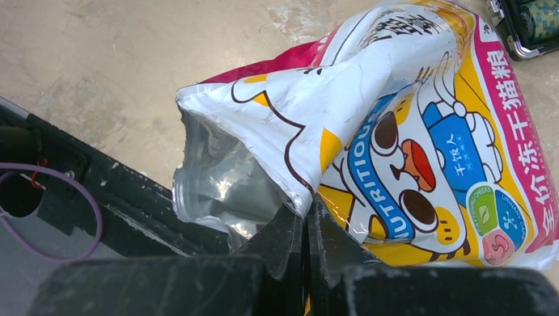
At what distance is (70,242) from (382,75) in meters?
0.529

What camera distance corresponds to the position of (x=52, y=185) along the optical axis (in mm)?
529

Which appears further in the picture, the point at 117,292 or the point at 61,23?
the point at 61,23

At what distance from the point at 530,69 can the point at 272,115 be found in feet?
1.173

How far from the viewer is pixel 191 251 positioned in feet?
1.529

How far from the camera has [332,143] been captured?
12.8cm

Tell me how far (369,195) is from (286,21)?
0.332 metres

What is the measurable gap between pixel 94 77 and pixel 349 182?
48.3 cm

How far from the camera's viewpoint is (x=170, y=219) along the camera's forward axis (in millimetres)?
479

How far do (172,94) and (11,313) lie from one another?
413mm

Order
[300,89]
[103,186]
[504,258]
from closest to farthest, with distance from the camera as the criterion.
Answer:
1. [300,89]
2. [504,258]
3. [103,186]

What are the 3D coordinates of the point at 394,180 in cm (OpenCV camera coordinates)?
(5.8, 1.1, 17.4)

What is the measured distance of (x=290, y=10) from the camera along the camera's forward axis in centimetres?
43.6

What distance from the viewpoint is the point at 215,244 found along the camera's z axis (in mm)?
459

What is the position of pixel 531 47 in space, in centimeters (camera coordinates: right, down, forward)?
(25.0, -11.0, 32.5)

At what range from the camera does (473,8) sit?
0.372 metres

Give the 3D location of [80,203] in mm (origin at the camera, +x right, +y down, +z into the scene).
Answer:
(-279, 64, 516)

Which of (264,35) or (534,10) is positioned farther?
(264,35)

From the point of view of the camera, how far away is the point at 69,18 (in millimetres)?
536

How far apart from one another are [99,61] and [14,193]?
0.235 m

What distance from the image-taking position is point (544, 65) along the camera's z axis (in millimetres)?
350

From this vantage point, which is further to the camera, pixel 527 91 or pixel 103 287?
pixel 527 91

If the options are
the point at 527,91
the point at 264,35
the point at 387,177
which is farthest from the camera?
the point at 264,35
